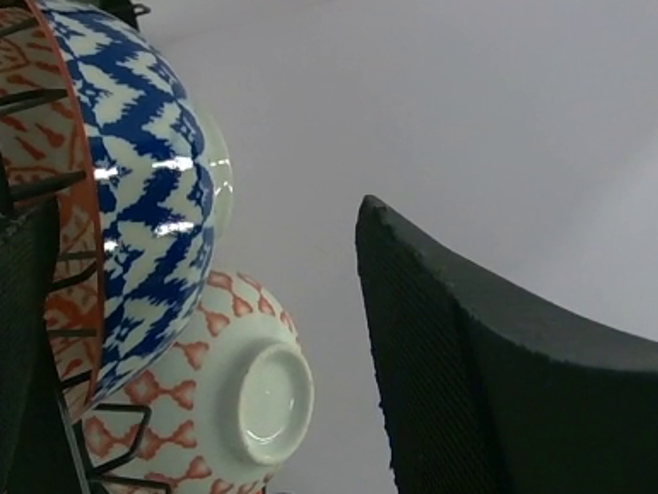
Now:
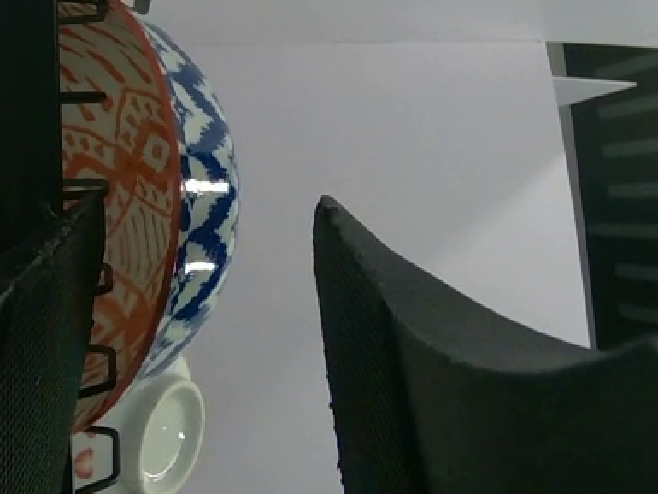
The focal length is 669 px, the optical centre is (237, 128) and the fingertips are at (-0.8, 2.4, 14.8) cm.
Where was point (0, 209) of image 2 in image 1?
out of view
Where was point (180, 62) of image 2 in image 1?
[102, 42]
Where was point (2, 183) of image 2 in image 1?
out of view
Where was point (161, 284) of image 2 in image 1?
[97, 268]
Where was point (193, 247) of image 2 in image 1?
[129, 225]
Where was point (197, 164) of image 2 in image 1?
[117, 143]
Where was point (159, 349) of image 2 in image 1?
[125, 330]
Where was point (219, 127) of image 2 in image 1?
[155, 99]
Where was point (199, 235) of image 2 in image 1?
[133, 212]
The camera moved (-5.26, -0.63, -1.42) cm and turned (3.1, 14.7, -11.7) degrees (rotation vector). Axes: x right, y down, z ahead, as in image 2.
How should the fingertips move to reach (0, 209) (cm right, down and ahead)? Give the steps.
Match in image 1: out of view, so can't triangulate
Depth by eye ~ 14.2 cm
Right of the camera = (x - centre x) * depth / focal length = (0 - 237) * 14.2 / 669 = -5.0 cm
Down from the camera = (y - centre y) * depth / focal length = (209 - 128) * 14.2 / 669 = 1.7 cm
Offset = (right, down, depth) - fingertips = (-5.0, 1.7, 14.2) - (-0.8, 2.4, 14.8) = (-4.2, -0.7, -0.6) cm
If I closed now, would that point be between the fingertips? maybe
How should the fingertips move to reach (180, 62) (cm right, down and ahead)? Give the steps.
Match in image 1: (102, 42)
Lens distortion: small
Corrected for the turn = (102, 42) rotated by (-3.1, -14.7, 11.7) degrees = (-69, 27)
Shift in x = -69 - 180 = -249 px
Pixels from centre = -69 - 237 = -306 px
Depth = (focal length * move right - pixels from centre * move ahead) / shift = (669 * (-5.26) - (-306) * (-1.42)) / (-249) = (-3518.94 - 434.52) / (-249) = -3953.46 / (-249) = 15.9 cm
Right of the camera = (x - centre x) * depth / focal length = (180 - 237) * 15.9 / 669 = -1.4 cm
Down from the camera = (y - centre y) * depth / focal length = (62 - 128) * 15.9 / 669 = -1.6 cm
Offset = (right, down, depth) - fingertips = (-1.4, -1.6, 15.9) - (-0.8, 2.4, 14.8) = (-0.6, -4.0, 1.1) cm
If I closed now, would that point be between the fingertips? no
